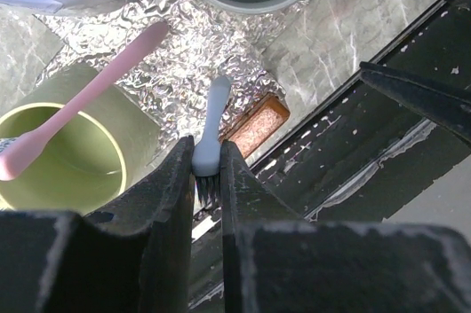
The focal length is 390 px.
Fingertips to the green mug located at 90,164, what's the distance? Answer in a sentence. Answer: The fingertips are 21.3 cm from the green mug located at 90,164.
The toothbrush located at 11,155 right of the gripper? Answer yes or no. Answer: no
